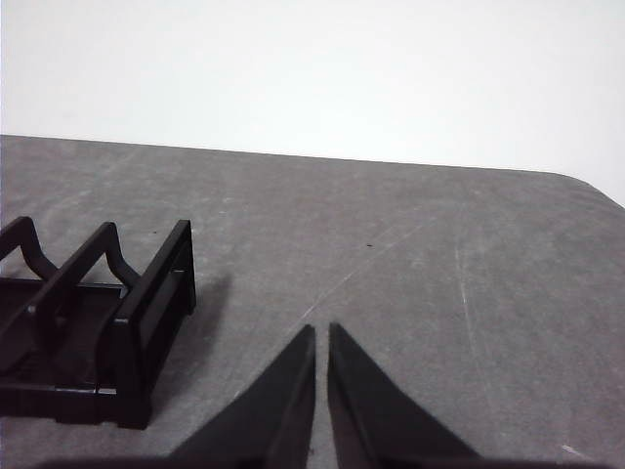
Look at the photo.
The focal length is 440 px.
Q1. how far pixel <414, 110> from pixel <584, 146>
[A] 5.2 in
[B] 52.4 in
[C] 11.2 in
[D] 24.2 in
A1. C

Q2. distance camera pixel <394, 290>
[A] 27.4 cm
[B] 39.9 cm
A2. B

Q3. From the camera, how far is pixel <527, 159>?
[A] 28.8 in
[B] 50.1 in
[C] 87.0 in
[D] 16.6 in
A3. A

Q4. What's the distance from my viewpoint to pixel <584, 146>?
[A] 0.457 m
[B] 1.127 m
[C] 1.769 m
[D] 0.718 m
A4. D

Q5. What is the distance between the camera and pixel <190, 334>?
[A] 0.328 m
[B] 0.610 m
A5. A

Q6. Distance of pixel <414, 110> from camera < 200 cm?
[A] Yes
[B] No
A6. A

